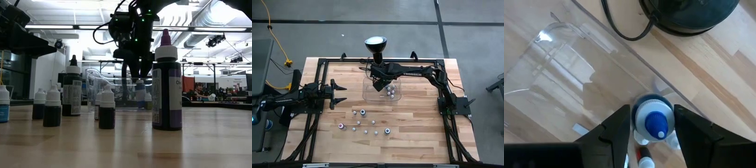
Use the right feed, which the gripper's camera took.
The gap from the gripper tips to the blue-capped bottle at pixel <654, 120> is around 20mm.
